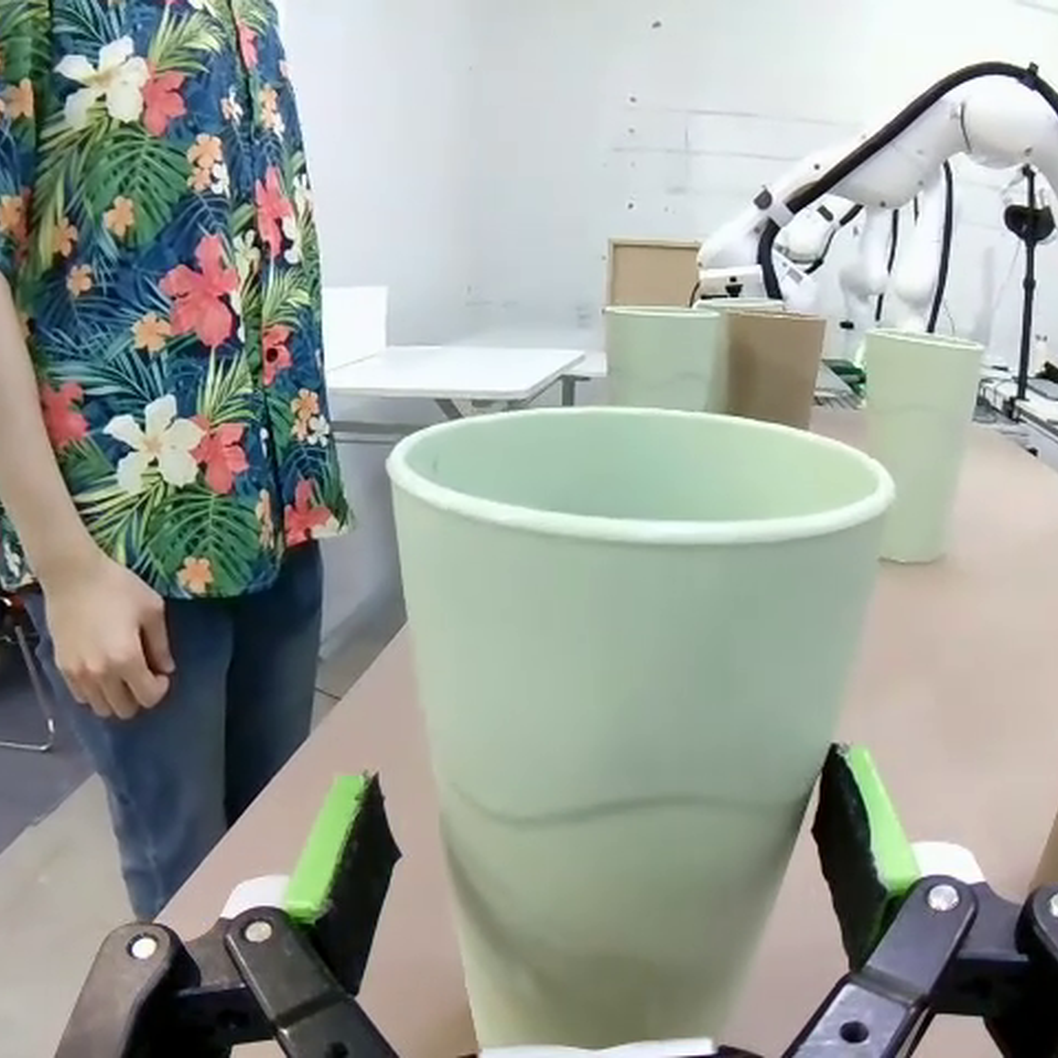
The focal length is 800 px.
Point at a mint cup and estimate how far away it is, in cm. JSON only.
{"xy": [633, 726], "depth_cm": 10.0}
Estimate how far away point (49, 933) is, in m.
1.167
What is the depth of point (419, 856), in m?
0.264
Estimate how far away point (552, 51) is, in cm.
325.1
